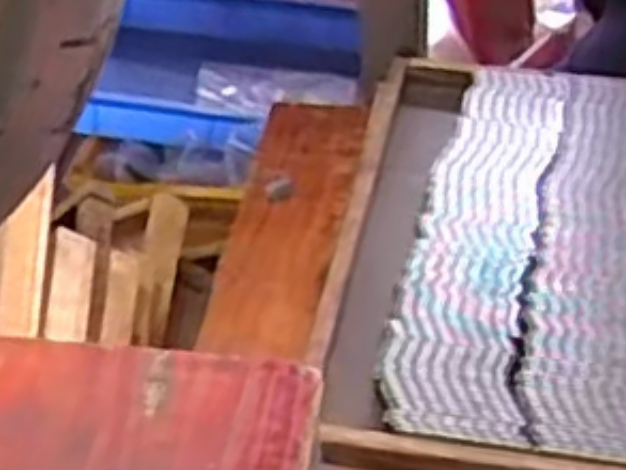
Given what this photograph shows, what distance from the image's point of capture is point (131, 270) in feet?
2.769

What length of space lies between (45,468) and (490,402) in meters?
0.300

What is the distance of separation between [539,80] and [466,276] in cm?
22.3

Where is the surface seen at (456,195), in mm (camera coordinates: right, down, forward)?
(100, -27, 846)

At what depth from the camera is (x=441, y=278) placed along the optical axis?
2.581 ft

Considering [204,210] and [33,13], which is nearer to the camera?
[33,13]

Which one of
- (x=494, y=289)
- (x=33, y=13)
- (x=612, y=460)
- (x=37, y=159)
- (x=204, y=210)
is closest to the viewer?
(x=33, y=13)

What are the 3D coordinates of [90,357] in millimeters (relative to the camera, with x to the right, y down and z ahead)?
(-96, 53, 534)

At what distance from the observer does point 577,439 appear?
0.689 meters

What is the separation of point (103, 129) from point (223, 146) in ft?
0.468

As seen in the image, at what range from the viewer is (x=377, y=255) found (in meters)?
0.826

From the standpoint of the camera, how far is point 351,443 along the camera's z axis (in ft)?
2.306

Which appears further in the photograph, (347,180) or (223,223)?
(223,223)

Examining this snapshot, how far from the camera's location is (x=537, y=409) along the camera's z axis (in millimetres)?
705

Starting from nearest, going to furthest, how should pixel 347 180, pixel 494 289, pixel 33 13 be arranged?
pixel 33 13, pixel 494 289, pixel 347 180

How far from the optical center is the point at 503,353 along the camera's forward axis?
0.737 metres

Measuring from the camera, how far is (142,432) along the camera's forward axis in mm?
503

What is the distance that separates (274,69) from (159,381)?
94.7 centimetres

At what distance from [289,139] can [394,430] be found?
0.352 m

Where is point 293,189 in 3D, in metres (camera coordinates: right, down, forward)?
(-0.015, -0.036, 0.957)

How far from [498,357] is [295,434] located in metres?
0.265

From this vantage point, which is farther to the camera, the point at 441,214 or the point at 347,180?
the point at 347,180

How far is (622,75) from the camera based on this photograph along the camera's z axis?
929mm
